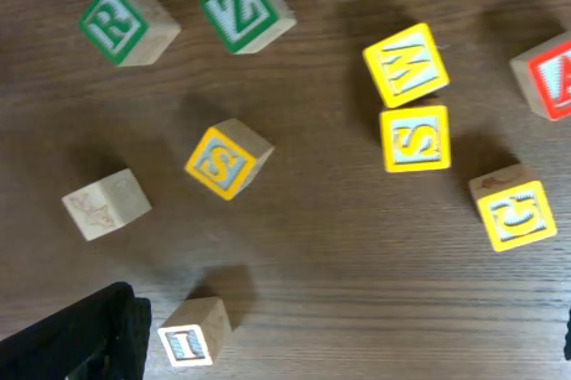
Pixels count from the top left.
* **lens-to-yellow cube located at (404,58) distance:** 18.3cm
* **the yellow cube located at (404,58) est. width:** 3.1cm
